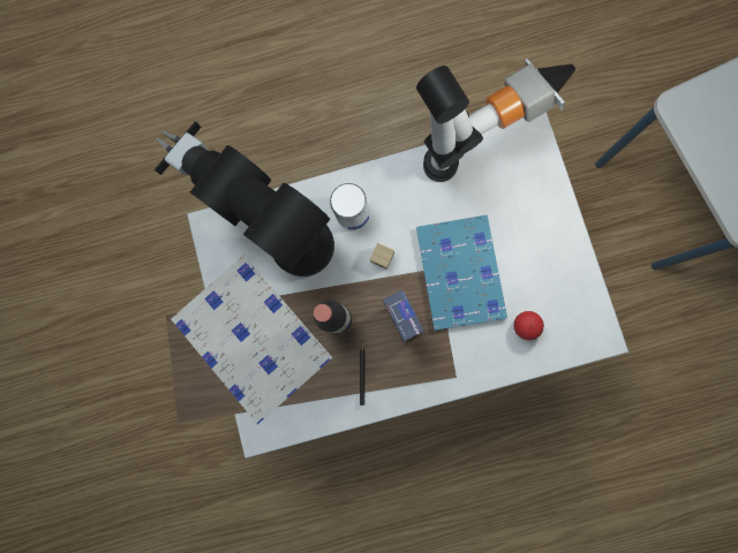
Q1. How far are the block at (x=382, y=256) and the point at (x=223, y=427) from each other?
(A) 0.479 meters
(B) 0.984 meters
A1. (B)

Q2. Work out how far the bottle at (x=332, y=317) is from the camera's viewpoint.
(A) 1.754 meters
(B) 0.965 meters
A2. (B)

Q3. Estimate the distance between the camera and the box at (x=403, y=316).
(A) 0.680 meters
(B) 0.970 meters
A3. (B)

Q4. What's the z-distance of the block at (x=382, y=256) from the camera?
(A) 1.136 meters
(B) 1.941 meters
A4. (A)

Q5. Which has the larger distance to the camera, the point at (x=431, y=111) or the point at (x=223, y=427)?
(A) the point at (x=431, y=111)
(B) the point at (x=223, y=427)
A5. (B)

